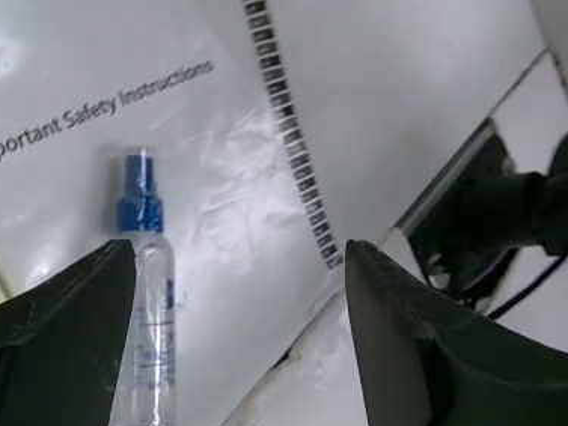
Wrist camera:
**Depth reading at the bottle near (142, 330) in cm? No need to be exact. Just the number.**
26

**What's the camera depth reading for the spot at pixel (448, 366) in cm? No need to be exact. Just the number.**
7

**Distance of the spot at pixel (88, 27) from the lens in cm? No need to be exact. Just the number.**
29

